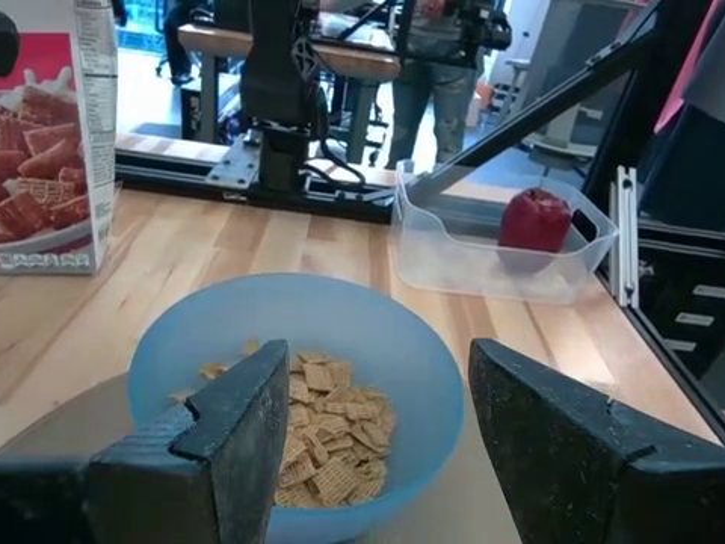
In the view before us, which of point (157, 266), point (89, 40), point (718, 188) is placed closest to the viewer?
point (89, 40)

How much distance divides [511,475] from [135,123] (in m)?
3.236

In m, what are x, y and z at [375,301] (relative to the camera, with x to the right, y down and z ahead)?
(0.008, 0.019, 0.324)

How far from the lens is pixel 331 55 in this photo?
1.681 m

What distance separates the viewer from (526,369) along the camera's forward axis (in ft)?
0.292

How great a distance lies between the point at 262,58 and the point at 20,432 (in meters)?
0.374

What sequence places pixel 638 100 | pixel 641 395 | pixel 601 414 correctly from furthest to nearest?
pixel 638 100, pixel 641 395, pixel 601 414

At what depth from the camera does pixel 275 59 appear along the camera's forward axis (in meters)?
0.466

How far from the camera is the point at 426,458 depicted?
0.241 metres

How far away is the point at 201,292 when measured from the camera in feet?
0.962

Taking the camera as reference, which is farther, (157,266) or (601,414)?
(157,266)

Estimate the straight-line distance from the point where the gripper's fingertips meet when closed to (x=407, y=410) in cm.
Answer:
20.1

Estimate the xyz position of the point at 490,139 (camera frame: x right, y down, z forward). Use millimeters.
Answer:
(135, -141, 530)

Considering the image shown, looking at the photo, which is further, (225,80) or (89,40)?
(225,80)

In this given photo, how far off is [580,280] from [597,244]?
0.136 ft

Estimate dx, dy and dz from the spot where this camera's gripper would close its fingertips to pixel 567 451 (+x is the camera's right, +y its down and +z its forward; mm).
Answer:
(25, 5, -39)

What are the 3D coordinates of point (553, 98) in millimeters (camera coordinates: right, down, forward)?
(193, -176, 507)

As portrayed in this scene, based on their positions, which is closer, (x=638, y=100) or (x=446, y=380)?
(x=446, y=380)

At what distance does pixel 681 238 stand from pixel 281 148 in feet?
1.660

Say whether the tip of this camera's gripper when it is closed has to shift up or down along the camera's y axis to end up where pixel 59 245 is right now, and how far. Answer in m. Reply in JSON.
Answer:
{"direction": "up", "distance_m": 0.042}

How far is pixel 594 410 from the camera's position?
7.2 cm

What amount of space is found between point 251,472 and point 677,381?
437 millimetres

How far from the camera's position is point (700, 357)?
658 millimetres

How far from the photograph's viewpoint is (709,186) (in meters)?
2.621

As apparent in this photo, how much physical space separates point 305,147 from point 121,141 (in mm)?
303

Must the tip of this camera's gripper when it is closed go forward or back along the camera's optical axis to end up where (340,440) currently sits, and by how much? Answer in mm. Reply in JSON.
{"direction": "forward", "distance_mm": 166}

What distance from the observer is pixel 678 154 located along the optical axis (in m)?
2.816
